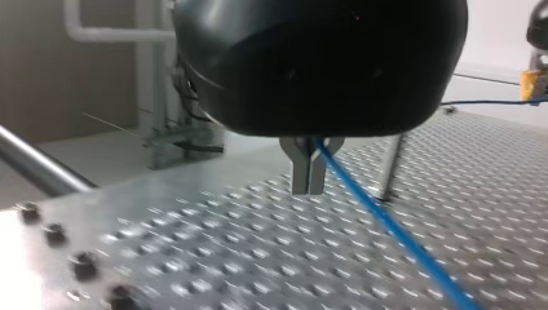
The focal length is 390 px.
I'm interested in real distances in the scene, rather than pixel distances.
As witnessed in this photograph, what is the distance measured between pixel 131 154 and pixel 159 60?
61.6 centimetres

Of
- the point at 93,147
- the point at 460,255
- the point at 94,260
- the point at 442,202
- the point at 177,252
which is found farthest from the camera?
the point at 93,147

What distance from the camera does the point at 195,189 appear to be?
271 mm

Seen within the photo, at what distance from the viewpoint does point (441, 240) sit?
24.0 cm

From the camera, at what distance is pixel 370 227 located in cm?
24.6

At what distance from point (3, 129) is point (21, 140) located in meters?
0.04

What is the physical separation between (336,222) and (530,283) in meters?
0.11

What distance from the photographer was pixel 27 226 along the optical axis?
0.21 metres

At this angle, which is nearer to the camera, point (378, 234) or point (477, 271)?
point (477, 271)

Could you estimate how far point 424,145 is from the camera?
45.0 cm

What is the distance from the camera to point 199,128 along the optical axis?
2168 mm

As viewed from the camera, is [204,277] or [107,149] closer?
[204,277]

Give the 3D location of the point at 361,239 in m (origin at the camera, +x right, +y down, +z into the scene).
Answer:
(0.049, 0.042, 0.231)

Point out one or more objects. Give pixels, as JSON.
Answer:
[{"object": "blue cable", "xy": [400, 233]}]

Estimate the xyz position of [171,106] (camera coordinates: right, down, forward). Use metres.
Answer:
(-0.560, -0.318, 2.054)

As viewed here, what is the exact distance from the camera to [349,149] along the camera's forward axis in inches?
15.88

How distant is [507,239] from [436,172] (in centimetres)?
11.7

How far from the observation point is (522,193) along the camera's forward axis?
0.34 meters
